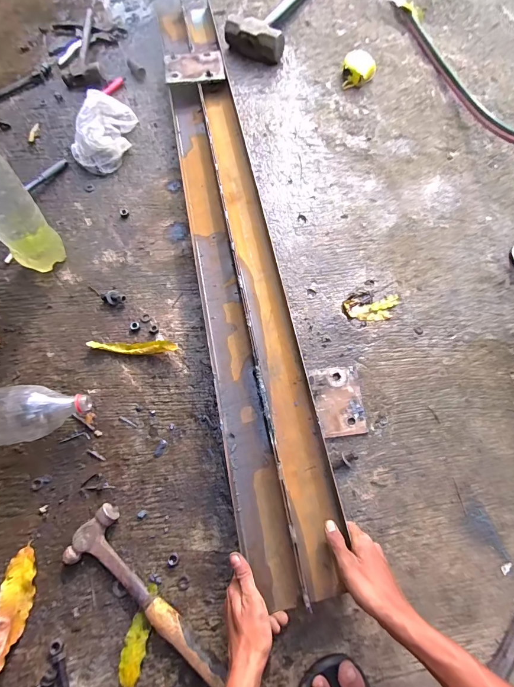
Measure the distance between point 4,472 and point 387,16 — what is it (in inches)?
58.35

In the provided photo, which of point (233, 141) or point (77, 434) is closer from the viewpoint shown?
point (77, 434)

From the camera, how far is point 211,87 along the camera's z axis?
0.863 meters

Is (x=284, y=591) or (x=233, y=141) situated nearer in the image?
(x=284, y=591)

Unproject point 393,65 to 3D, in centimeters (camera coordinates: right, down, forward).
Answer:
(37.1, -75.2, 95.8)

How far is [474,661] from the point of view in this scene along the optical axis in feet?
1.049

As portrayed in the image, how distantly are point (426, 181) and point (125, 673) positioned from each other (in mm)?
1104

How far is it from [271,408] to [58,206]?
2.188 ft

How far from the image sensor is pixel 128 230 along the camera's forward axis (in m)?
0.757

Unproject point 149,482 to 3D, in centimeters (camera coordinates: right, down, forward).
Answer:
(-17.9, 23.5, 55.7)

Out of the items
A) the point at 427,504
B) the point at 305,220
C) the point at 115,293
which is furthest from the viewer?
the point at 305,220

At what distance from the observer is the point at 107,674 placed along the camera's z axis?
456mm

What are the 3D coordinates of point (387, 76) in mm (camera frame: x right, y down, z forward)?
(352, -715, 946)

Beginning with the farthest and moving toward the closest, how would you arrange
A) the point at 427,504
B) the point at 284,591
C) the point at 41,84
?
the point at 41,84 → the point at 427,504 → the point at 284,591

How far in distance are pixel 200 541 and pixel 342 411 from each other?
31.7cm

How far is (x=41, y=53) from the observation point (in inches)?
38.92

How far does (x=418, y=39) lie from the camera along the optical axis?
1.001 metres

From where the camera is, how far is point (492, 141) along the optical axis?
2.967ft

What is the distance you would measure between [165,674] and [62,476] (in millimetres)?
332

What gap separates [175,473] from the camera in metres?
0.561

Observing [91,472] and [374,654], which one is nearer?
[374,654]

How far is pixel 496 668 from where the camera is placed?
474mm

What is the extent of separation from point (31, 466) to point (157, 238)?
19.75 inches
